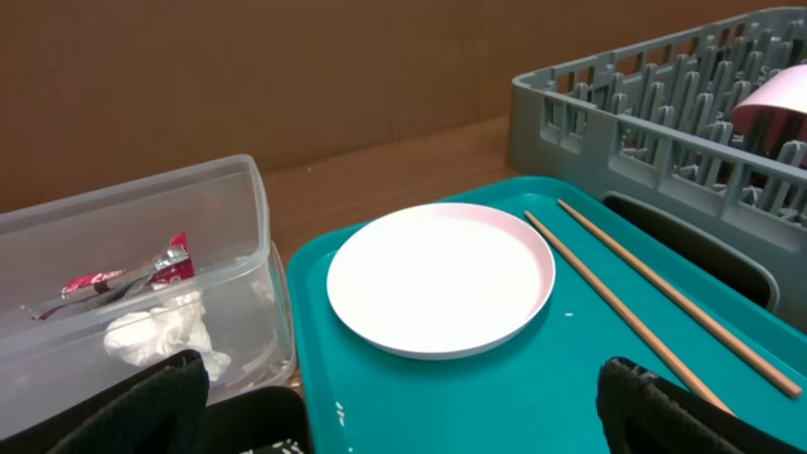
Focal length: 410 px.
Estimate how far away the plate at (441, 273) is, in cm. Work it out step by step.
Actual size ≈ 18.4 cm
Opposite edges: (327, 281), (554, 281)
Size in the image = 554 − 327 = 227 px
Depth = focal length × actual size ÷ size in the image = 410 × 18.4 ÷ 227 = 33.2 cm
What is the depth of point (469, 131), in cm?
62.3
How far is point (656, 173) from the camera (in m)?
0.345
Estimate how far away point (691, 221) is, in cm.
32.2
